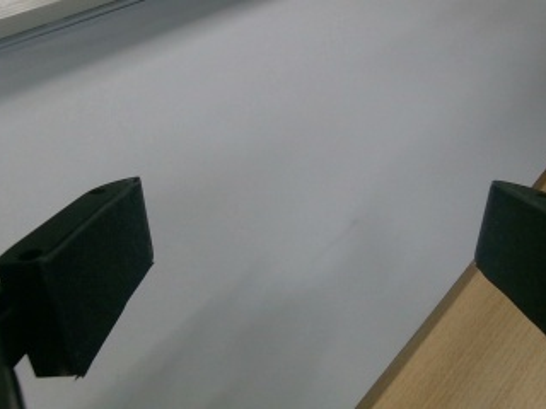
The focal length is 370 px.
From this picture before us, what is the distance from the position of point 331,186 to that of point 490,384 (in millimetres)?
100

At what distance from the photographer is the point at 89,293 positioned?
75mm

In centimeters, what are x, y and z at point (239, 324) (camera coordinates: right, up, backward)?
(-1.1, -4.2, -12.9)

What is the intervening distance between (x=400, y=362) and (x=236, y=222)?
8.1 centimetres

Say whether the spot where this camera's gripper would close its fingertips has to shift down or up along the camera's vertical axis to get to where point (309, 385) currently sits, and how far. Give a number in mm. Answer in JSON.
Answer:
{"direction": "down", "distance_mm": 57}

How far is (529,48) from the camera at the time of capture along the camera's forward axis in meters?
0.238

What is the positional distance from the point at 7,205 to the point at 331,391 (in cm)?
14.4

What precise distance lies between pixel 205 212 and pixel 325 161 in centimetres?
6.1

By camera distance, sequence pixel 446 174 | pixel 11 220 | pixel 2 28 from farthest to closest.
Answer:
pixel 2 28 → pixel 446 174 → pixel 11 220

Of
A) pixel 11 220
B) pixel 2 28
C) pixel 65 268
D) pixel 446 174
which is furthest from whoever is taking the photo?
pixel 2 28

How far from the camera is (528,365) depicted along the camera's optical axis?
0.466ft

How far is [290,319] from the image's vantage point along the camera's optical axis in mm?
131

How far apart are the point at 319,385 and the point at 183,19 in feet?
0.730

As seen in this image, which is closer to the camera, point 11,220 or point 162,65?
point 11,220

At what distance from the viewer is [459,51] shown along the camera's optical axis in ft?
0.757

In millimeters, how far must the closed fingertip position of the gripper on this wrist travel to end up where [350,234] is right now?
46

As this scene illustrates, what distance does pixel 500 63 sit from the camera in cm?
22.6

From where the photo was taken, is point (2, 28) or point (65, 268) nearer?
point (65, 268)

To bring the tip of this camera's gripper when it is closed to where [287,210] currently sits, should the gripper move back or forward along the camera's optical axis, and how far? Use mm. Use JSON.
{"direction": "forward", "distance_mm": 46}

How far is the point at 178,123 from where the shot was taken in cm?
18.4

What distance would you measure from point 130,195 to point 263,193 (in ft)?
0.254

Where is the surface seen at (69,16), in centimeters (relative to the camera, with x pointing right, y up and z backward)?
(-11.8, 11.0, -21.9)

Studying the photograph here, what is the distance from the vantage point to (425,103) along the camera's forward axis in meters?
0.202

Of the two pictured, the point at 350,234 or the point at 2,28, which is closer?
the point at 350,234

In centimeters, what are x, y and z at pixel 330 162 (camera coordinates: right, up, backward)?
(2.7, 2.0, -17.4)

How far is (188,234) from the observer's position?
0.149 m

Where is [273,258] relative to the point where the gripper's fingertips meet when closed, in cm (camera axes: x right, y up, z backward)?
(-1.4, -1.9, -3.3)
